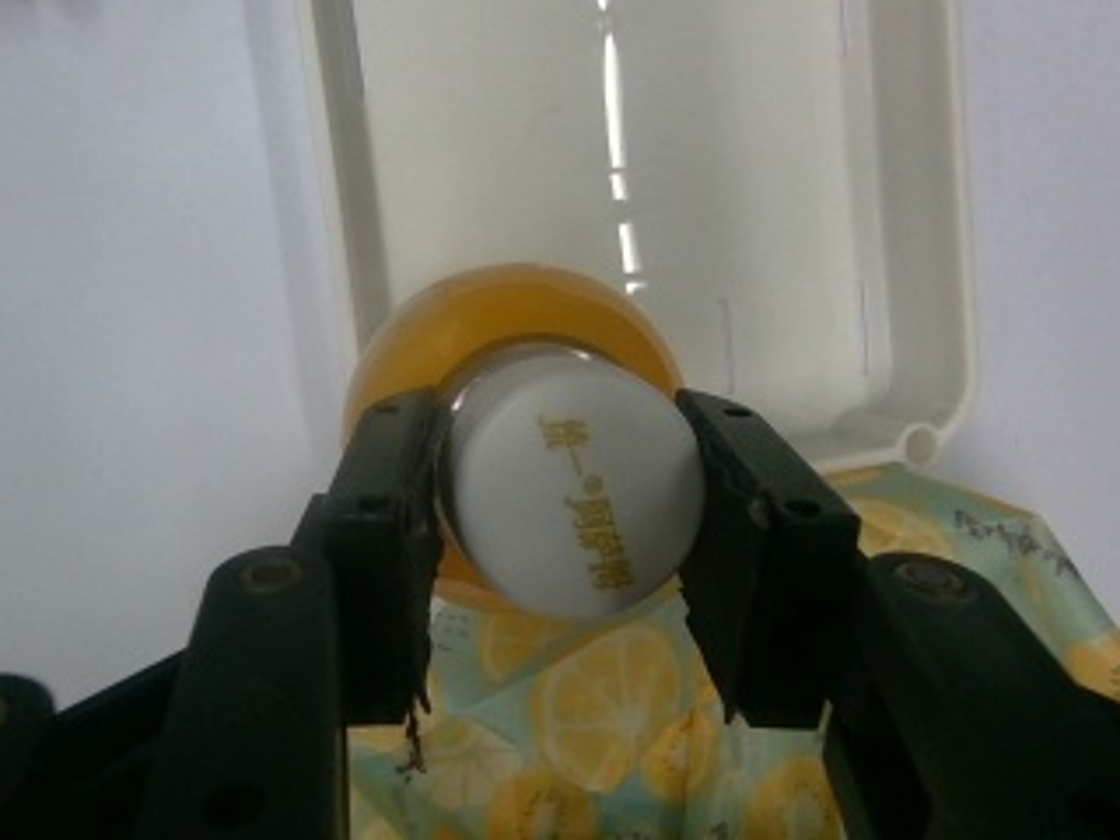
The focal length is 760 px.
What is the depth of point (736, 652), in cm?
8.0
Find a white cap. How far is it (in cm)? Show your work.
Position in the image: (575, 495)
Edge pixels: (574, 355), (574, 614)
Size in pixels = 614 - 355 = 259 px
Real size ~ 3.1 cm
Distance from the camera = focal length * real size / size in pixels = 760 * 3.1 / 259 = 9.1 cm
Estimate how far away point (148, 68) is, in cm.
23.6
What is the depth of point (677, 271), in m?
0.269
